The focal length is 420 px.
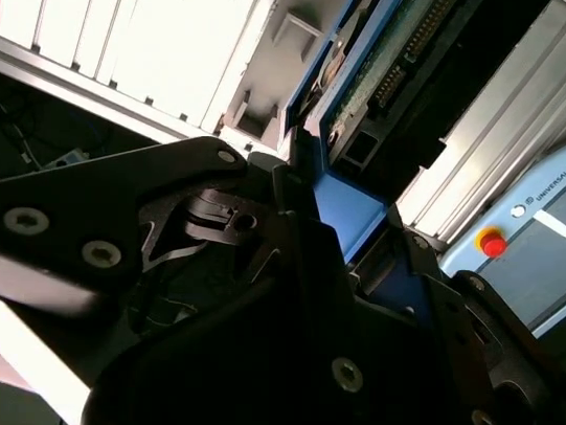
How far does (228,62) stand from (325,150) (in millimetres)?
333

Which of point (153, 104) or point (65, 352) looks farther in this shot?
point (153, 104)

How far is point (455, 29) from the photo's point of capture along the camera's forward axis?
10.6cm

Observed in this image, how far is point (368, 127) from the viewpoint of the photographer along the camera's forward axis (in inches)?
4.81

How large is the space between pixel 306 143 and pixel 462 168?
415mm

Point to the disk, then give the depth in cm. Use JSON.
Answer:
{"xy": [413, 29], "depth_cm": 11.3}

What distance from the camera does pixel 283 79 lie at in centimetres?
43.4

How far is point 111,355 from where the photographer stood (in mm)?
68

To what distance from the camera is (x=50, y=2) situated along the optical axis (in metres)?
0.402

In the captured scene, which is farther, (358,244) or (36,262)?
(358,244)

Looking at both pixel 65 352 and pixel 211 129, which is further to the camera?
pixel 211 129

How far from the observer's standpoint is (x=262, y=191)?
11.5 centimetres

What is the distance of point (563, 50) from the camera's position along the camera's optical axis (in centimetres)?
43.0

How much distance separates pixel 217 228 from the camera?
113 mm

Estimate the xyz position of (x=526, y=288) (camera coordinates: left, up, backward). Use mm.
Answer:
(-337, -105, -558)

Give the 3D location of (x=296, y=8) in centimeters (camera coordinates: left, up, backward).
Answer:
(-1.3, 20.1, -40.0)

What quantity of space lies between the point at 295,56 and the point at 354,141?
32.9cm
